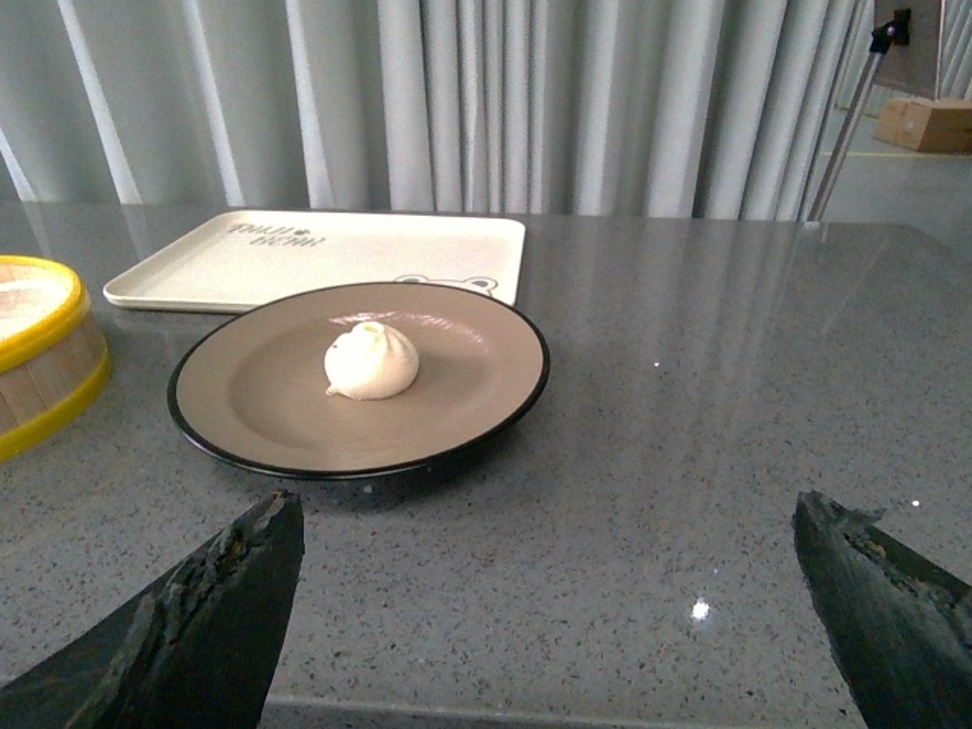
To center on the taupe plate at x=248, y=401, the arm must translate left.
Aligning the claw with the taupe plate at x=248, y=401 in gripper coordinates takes 0.151 meters left and 0.126 meters down.
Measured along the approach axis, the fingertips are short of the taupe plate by 0.226 meters.
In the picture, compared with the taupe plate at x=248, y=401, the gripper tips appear lower.
